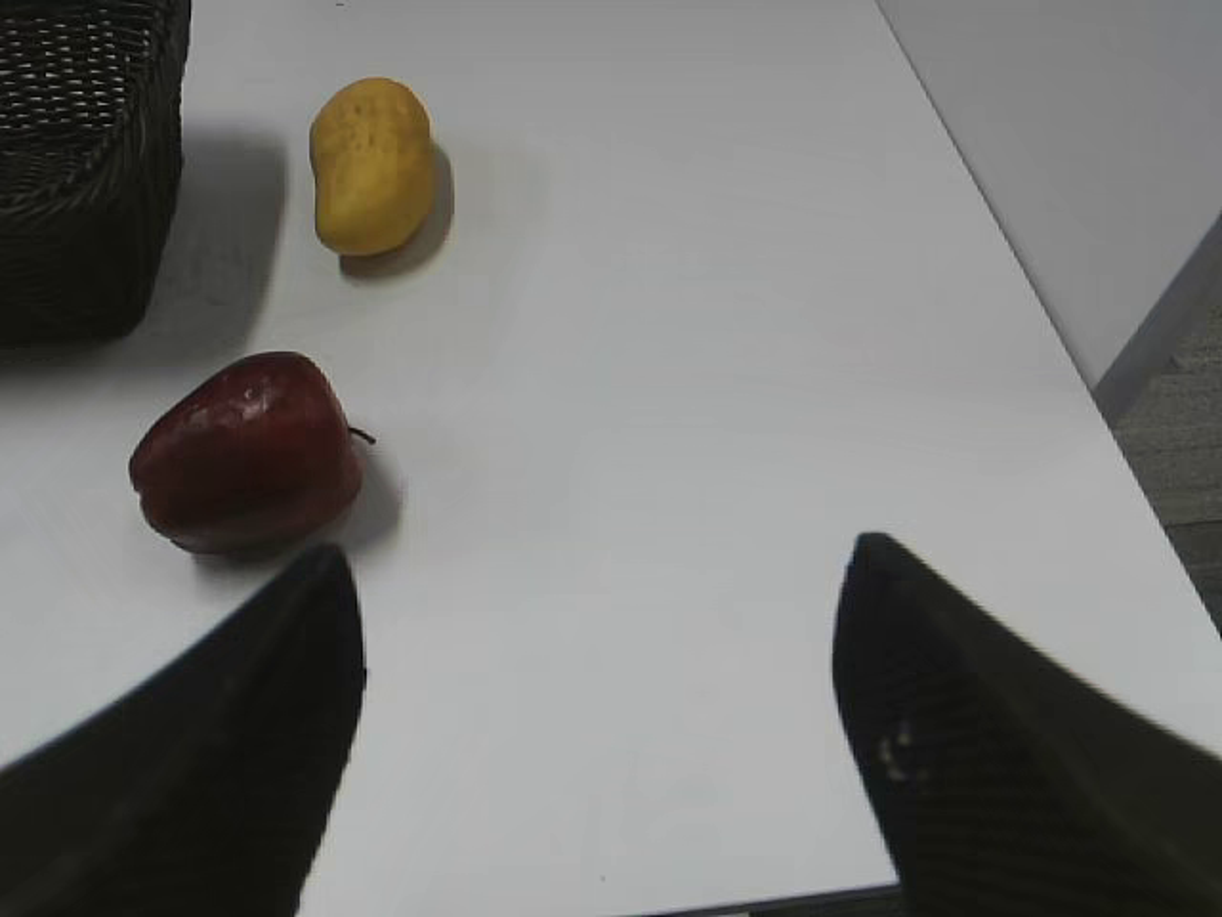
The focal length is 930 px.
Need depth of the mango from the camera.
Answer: 447 mm
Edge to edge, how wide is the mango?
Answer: 60 mm
